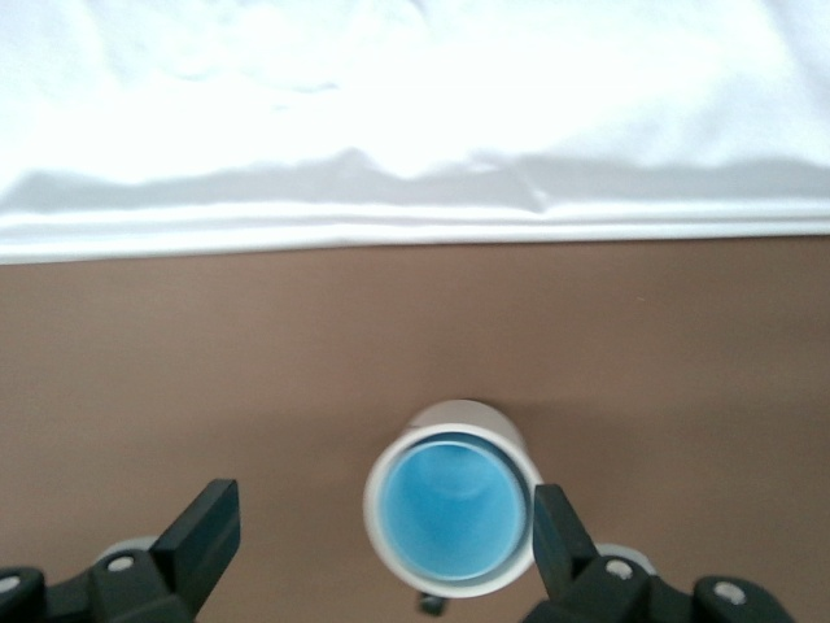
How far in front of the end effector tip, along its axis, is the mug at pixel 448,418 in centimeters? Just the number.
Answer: 12.4
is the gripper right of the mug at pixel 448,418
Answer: nope
